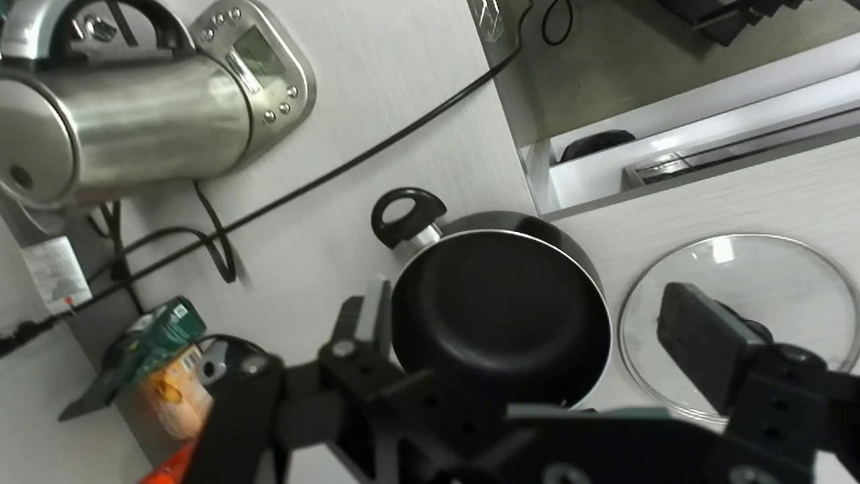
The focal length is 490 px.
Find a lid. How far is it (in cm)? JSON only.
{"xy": [37, 153], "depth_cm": 44.7}
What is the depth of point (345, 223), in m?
0.659
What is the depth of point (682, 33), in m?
1.244
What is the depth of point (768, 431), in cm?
8.5
